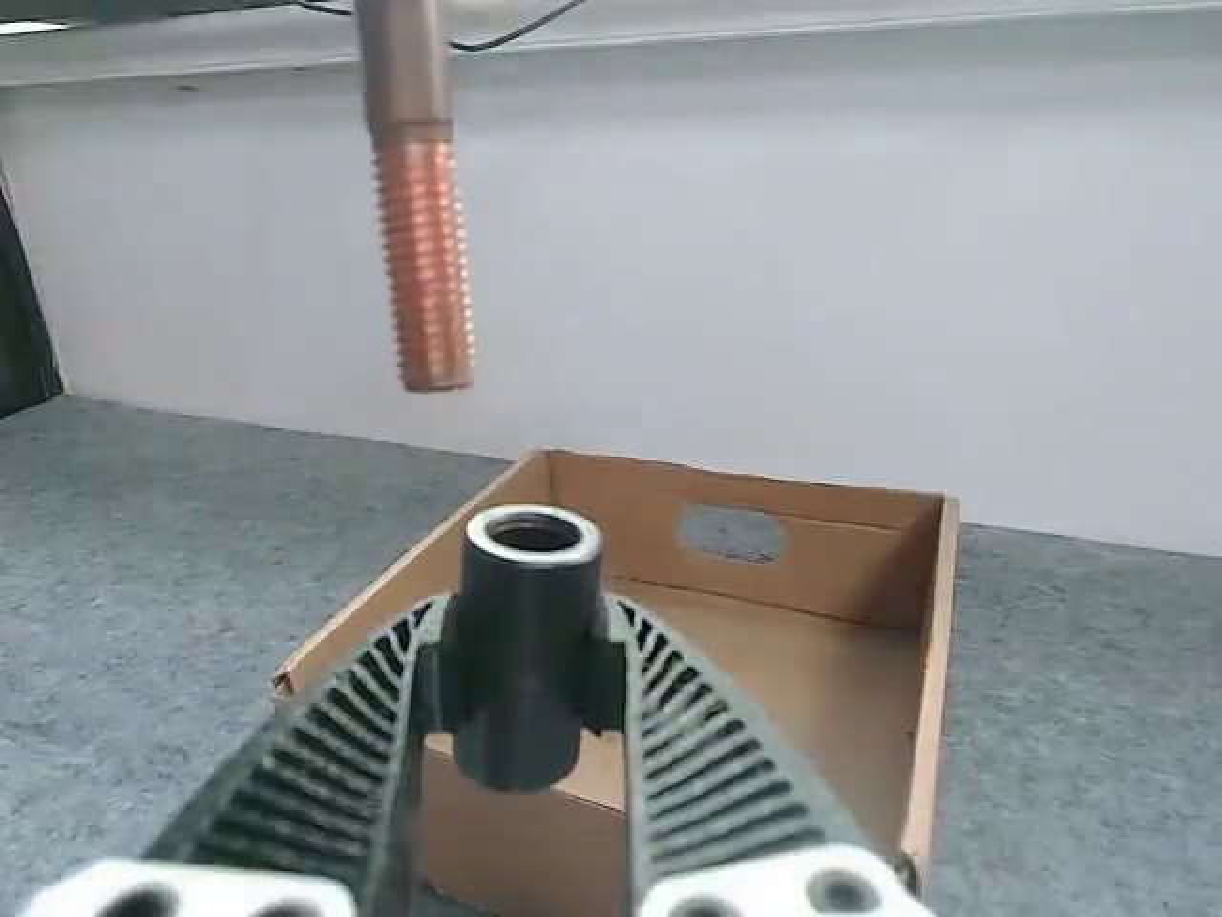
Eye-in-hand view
**Question:** longest dimension the sleeve
Roughly is fine.
**Answer:** 4 centimetres

**Question:** How far from the camera would you say the sleeve is?
Options: 11 centimetres | 22 centimetres
**Answer:** 11 centimetres

**Question:** Check whether the width of the sleeve is under 5 centimetres.
Options: No | Yes
**Answer:** Yes

